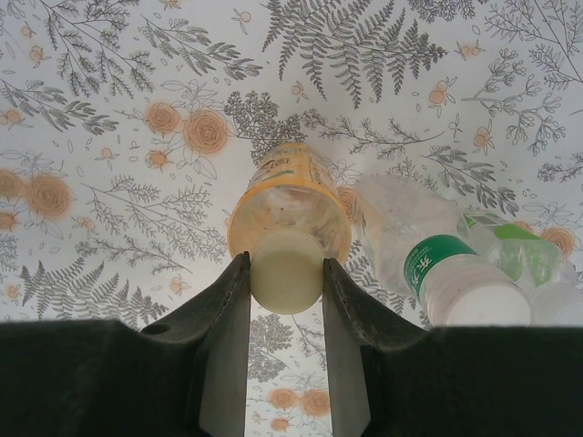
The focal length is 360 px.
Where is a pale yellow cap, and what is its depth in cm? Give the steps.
Location: (286, 274)
Opposite edges: (287, 229), (287, 314)
Apparent span = 314 - 229 = 85 px
True span ~ 3.5 cm
Depth = focal length * true span / apparent span = 360 * 3.5 / 85 = 14.8 cm
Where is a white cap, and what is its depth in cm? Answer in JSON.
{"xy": [478, 305], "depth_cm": 15.2}
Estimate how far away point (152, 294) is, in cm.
38.1
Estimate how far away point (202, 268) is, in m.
0.371
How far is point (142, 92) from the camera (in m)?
0.323
